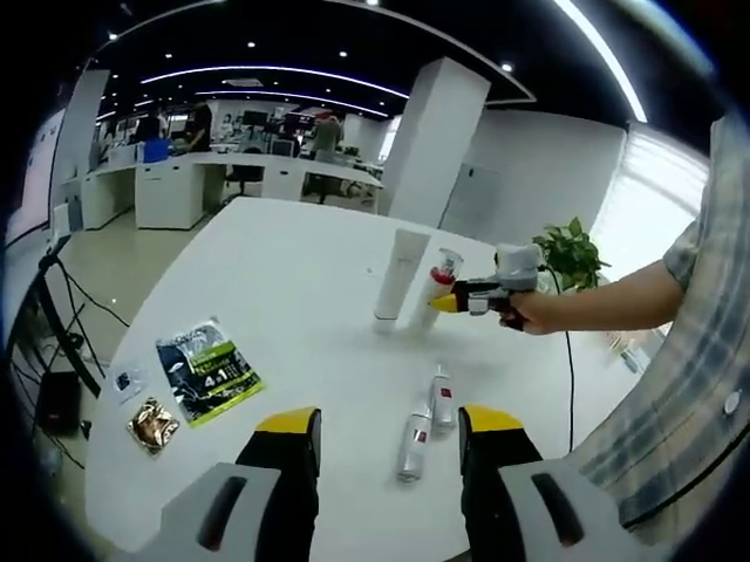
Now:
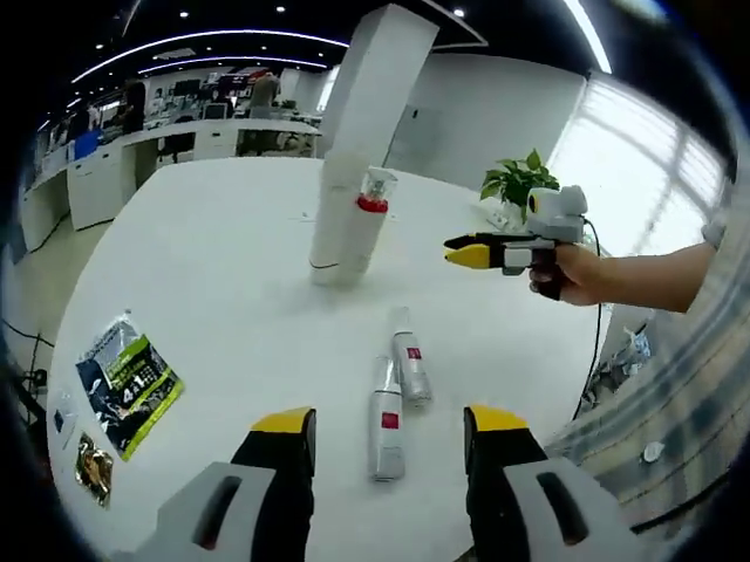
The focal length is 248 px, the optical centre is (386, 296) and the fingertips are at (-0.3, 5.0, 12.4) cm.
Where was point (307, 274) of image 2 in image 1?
[370, 321]
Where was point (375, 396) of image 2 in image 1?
[411, 418]
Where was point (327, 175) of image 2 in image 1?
[397, 249]
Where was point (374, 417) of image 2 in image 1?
[408, 433]
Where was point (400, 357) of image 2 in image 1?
[435, 394]
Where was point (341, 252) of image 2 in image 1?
[401, 309]
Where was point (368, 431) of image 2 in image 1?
[402, 443]
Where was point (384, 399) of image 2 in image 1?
[418, 421]
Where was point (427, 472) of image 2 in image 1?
[444, 478]
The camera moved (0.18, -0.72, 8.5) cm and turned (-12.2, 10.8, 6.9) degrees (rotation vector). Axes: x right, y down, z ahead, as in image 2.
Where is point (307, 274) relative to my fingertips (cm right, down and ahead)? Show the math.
Match in image 1: (370, 321)
Lens distortion: too large to triangulate
Estimated depth ≈ 34.6 cm
Right of the camera ≈ -11.4 cm
Down from the camera ≈ -3.2 cm
From the fingertips = (right, down, depth) - fingertips = (-11.4, -3.2, 34.6) - (-0.3, 5.0, 12.4) = (-11.1, -8.2, 22.2) cm
If I closed now, would that point be between the fingertips? no
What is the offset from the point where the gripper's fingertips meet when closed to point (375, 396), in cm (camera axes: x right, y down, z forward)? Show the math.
Match in image 1: (411, 418)
Lens distortion: too large to triangulate
Estimated depth ≈ 21.5 cm
Right of the camera ≈ -1.0 cm
Down from the camera ≈ 9.1 cm
From the fingertips = (right, down, depth) - fingertips = (-1.0, 9.1, 21.5) - (-0.3, 5.0, 12.4) = (-0.7, 4.1, 9.1) cm
If I closed now, would that point be between the fingertips? no
